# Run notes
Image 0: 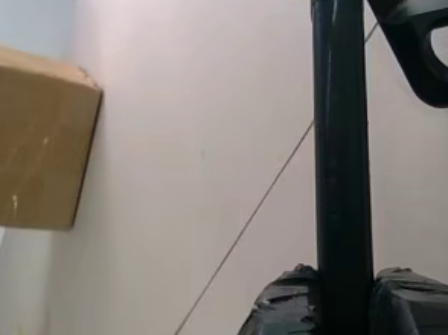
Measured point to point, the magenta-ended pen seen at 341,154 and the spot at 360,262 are 1.7 centimeters apart.
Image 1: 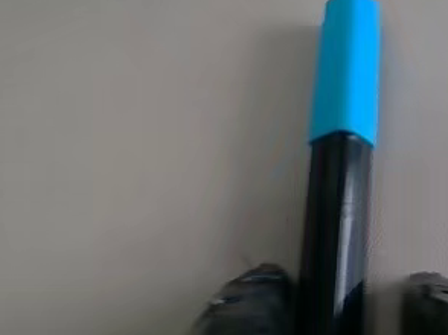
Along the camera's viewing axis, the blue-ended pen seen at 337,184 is 9.9 centimeters out.
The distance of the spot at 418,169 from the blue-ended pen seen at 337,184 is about 2.1 centimeters.
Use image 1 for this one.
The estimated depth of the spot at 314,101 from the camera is 10.9 centimeters.
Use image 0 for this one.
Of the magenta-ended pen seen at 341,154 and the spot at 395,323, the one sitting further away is the magenta-ended pen seen at 341,154.
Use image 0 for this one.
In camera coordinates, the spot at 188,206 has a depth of 37.1 centimeters.
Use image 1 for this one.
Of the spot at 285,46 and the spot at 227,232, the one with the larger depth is the spot at 285,46.
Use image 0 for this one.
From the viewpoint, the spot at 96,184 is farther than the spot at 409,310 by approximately 45.5 centimeters.
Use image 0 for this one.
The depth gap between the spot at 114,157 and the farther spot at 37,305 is 13.3 centimeters.
